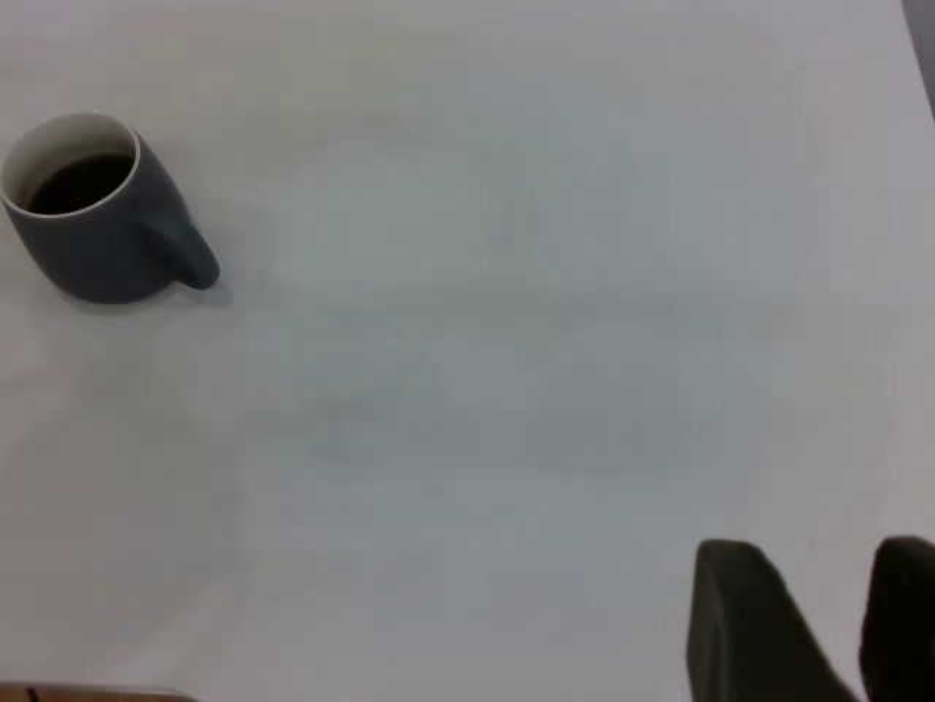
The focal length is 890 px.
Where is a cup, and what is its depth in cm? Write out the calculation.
Location: (95, 234)
Opposite edges: (48, 120), (144, 297)
Apparent size = sqrt((144 - 48)^2 + (297 - 120)^2) = 201 px
True size ≈ 11.6 cm
Distance from the camera = focal length * true size / apparent size = 890 * 11.6 / 201 = 51.4 cm
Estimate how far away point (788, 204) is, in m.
0.604
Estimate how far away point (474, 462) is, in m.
0.514
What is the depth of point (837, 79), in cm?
66.0
